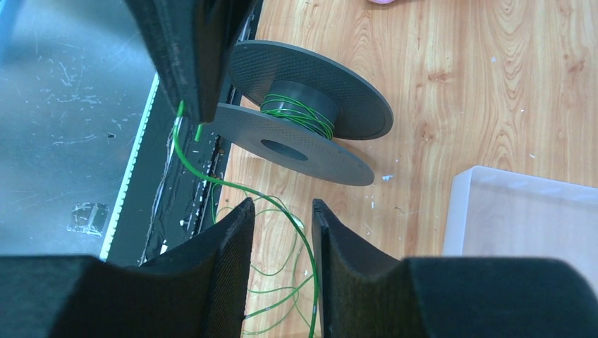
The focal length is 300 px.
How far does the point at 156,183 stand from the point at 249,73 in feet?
0.765

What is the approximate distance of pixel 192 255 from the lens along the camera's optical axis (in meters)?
0.080

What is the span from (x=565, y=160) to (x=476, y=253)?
171 mm

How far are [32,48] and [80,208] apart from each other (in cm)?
31.0

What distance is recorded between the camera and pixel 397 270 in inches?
1.30

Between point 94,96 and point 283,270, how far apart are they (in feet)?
1.350

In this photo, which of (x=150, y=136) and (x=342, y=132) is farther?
(x=150, y=136)

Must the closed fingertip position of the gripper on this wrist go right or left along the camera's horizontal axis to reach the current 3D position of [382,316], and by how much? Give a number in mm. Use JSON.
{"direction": "right", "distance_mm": 17}

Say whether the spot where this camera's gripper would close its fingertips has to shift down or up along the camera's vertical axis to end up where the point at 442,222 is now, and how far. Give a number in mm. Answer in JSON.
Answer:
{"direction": "down", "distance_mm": 52}

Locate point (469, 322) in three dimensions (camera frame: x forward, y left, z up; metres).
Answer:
(0.030, -0.017, -0.015)

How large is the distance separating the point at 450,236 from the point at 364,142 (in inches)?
6.38

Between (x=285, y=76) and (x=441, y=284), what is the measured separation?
28.6cm

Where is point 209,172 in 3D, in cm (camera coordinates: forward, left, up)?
(44.5, 12.7, -0.7)

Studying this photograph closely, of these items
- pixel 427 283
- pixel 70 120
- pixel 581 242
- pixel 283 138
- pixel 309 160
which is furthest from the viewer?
pixel 70 120

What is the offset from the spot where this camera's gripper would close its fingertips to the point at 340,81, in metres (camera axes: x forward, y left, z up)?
(0.117, -0.044, 0.095)

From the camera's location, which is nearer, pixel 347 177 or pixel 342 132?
pixel 347 177

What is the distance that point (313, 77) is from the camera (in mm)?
280

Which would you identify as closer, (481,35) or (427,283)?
(427,283)

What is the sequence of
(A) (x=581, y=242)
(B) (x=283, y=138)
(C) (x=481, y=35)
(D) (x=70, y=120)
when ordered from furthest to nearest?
(D) (x=70, y=120)
(C) (x=481, y=35)
(A) (x=581, y=242)
(B) (x=283, y=138)

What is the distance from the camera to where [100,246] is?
17.06 inches

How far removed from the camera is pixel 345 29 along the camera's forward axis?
1.537 ft

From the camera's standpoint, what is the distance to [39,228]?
0.450 m

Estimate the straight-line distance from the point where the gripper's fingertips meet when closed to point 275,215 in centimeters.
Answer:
27.5

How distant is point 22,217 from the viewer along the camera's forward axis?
1.498 feet

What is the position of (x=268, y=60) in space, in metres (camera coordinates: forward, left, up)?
(0.280, 0.026, 0.098)

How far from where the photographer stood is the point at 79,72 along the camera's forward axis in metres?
0.503

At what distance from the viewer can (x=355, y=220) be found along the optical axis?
1.330 ft
